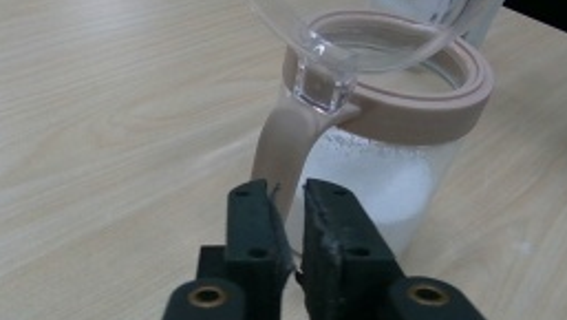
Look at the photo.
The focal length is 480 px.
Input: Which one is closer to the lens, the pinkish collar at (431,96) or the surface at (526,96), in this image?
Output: The pinkish collar at (431,96).
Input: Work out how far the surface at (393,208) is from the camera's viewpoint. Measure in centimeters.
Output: Around 20.1 centimeters.
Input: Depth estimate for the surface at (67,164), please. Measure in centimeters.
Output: Around 24.3 centimeters.
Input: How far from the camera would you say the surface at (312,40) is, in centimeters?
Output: Around 15.3 centimeters.
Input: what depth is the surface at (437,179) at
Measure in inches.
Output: Around 8.0 inches.
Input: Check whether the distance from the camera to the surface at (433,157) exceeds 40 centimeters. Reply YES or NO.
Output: NO.
